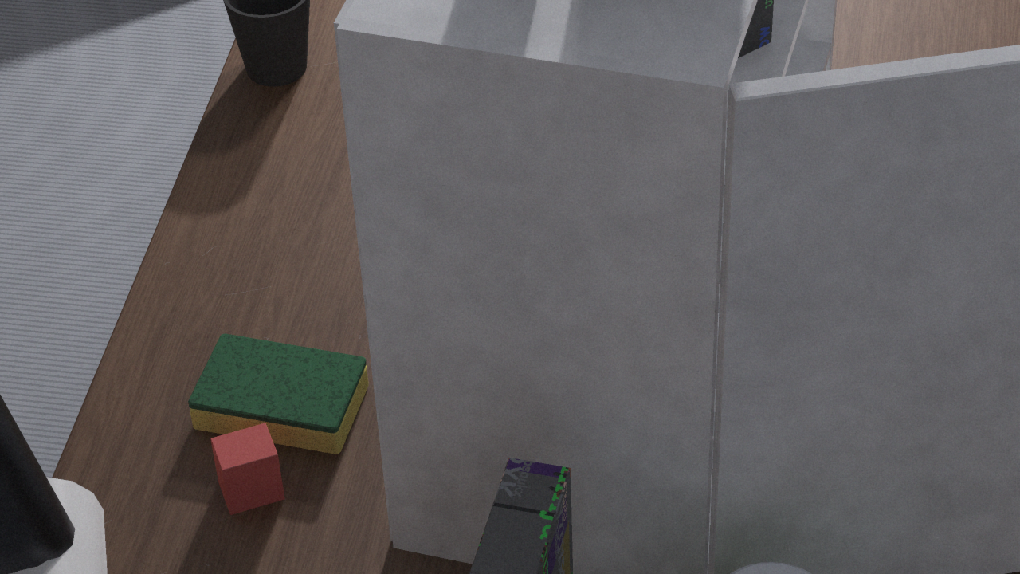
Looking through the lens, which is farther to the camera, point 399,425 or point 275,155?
point 275,155

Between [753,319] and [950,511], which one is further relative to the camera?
[950,511]

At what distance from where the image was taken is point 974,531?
1402 mm

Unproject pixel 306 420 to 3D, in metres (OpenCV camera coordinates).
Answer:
(-0.136, 0.089, 1.518)

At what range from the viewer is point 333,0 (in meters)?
1.90

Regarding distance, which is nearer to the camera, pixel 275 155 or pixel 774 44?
pixel 774 44

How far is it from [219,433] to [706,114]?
0.53 meters

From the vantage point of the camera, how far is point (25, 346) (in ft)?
8.86

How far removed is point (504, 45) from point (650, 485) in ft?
1.06

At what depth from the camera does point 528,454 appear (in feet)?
4.50

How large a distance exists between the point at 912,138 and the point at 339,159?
2.218 ft

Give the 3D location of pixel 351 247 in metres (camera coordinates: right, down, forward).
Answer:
(-0.117, -0.029, 1.679)

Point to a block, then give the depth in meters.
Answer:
(248,469), 1.474 meters

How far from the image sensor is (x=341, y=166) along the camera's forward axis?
1.75 metres

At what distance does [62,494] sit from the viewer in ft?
4.37

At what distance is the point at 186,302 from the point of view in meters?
1.64

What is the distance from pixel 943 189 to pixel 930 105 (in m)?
0.06

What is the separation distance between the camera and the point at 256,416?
1525 mm
